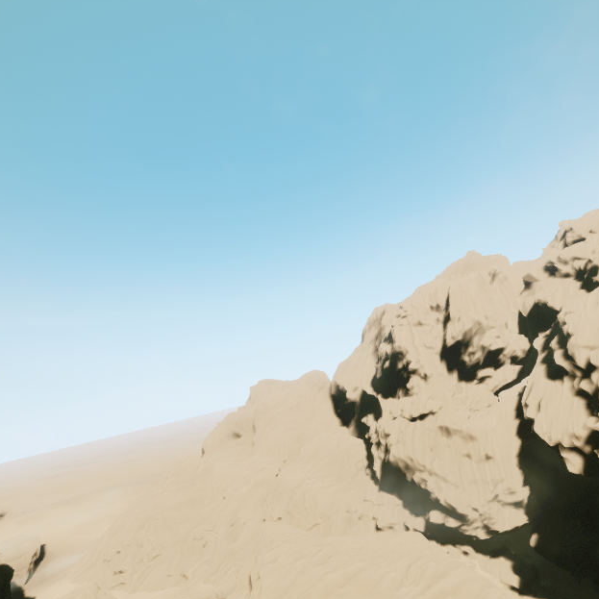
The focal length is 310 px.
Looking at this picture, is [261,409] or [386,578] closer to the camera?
[386,578]

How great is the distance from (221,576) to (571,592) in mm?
45916

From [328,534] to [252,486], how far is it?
50.3 feet

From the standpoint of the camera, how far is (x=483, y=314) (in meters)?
52.0

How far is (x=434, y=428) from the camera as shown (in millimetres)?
47383

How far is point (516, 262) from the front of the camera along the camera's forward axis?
7507cm

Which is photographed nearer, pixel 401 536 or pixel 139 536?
pixel 401 536

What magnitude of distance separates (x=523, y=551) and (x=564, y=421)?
19686mm

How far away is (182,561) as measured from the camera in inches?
1949

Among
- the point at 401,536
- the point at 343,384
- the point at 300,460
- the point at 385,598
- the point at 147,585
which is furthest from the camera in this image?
the point at 343,384

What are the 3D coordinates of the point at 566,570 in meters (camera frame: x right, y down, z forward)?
(31.28, 31.84, 35.90)

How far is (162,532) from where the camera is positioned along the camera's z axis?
50870 mm

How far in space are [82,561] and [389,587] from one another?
5538 centimetres

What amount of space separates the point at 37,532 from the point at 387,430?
79.5m

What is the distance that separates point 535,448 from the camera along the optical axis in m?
41.0

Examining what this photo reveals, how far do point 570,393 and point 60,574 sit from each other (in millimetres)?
86489

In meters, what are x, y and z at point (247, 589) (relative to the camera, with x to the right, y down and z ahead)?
(-5.25, 29.50, 30.80)

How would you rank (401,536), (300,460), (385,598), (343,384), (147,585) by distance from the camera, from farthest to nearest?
1. (343,384)
2. (300,460)
3. (147,585)
4. (401,536)
5. (385,598)

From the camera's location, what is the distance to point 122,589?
47697mm

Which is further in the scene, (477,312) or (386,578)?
(477,312)

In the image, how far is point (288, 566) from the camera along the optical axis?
28.6m

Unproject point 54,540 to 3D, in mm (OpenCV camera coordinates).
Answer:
(-51884, 51279, 64173)

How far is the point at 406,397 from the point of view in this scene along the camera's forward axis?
5402 cm
